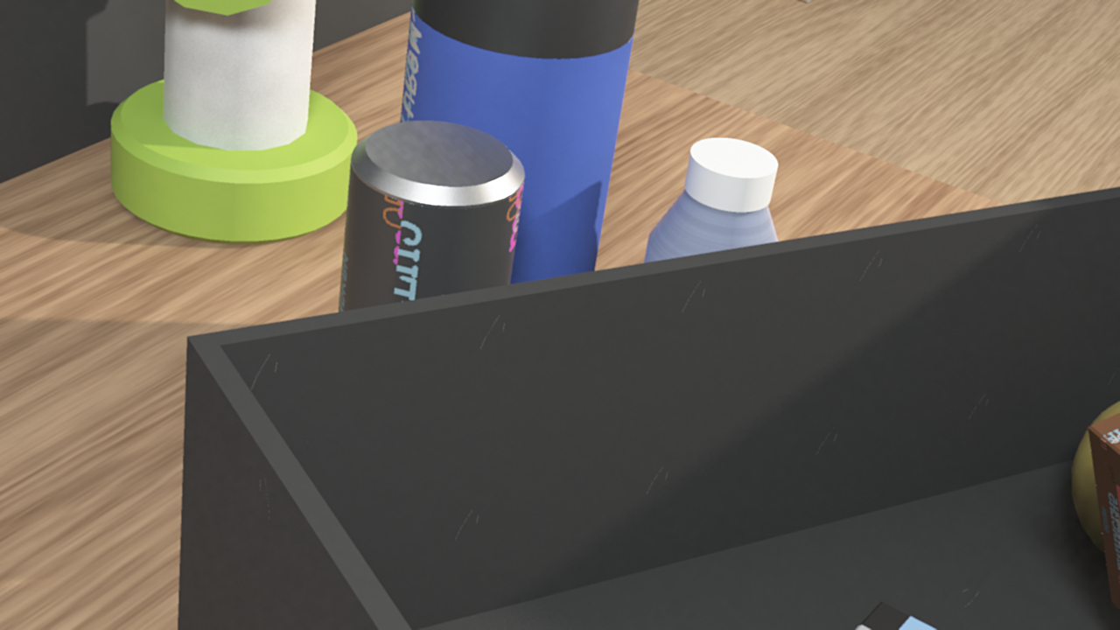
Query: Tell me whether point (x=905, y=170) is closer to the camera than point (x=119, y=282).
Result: no
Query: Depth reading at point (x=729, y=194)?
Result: approx. 600 millimeters
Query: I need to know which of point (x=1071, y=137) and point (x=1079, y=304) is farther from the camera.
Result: point (x=1071, y=137)
